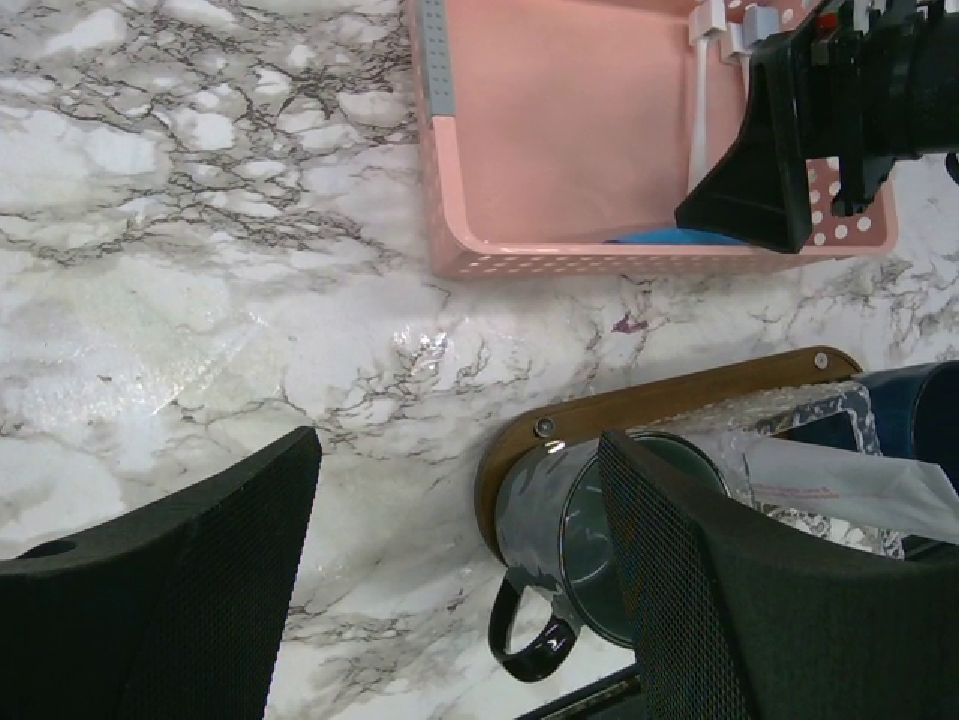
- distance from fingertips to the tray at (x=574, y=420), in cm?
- 19.7cm
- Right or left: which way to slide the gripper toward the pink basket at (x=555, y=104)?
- right
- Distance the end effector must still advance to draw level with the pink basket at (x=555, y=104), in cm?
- 29.7cm
